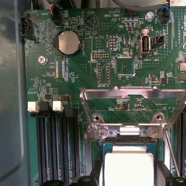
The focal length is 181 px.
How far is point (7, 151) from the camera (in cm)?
14.0
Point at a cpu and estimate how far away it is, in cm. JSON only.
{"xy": [128, 176], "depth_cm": 14.4}
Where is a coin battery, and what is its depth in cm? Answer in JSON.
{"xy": [68, 43], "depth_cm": 15.4}
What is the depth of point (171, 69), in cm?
15.9
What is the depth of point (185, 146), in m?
0.16
